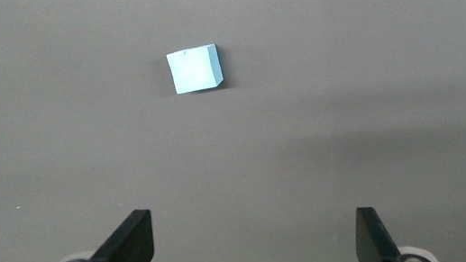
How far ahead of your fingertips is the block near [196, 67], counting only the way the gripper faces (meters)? 0.347 m
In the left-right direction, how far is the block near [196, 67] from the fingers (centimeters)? 10.8 cm to the left
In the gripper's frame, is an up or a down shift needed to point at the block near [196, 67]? up
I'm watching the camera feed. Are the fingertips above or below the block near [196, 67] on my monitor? below
